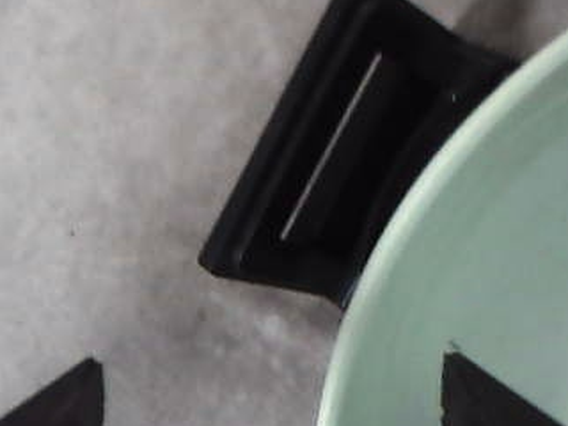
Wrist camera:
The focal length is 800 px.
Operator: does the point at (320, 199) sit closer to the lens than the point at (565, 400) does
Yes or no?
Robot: No
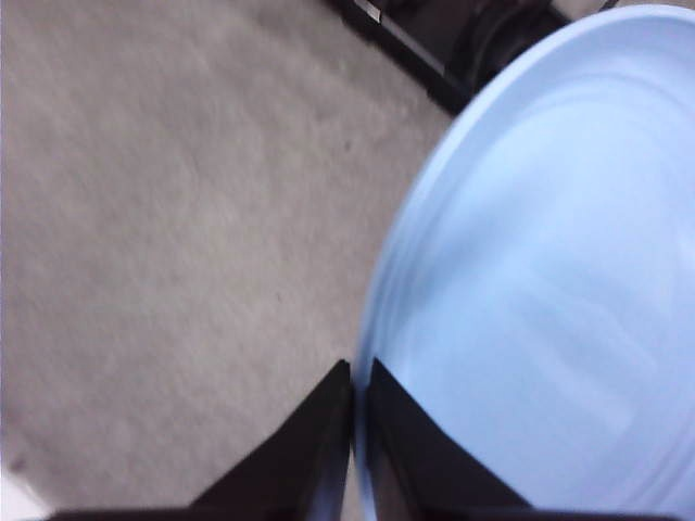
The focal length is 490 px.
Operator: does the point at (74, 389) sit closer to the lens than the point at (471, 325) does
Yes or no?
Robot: No
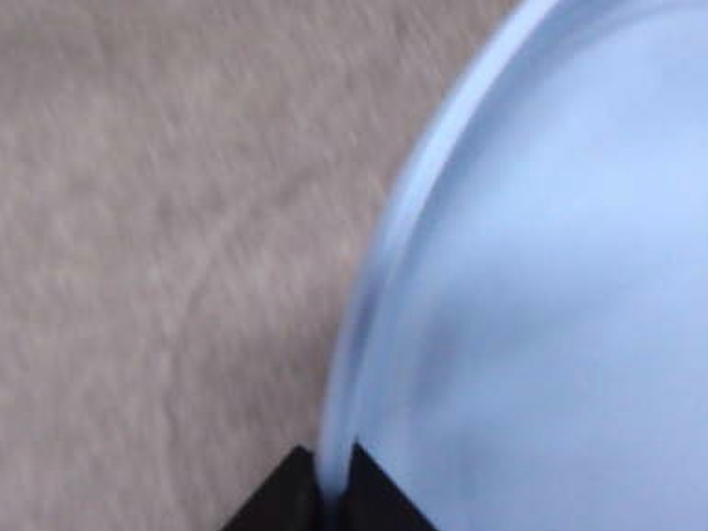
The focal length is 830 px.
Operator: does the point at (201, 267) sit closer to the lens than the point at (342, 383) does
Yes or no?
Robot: No
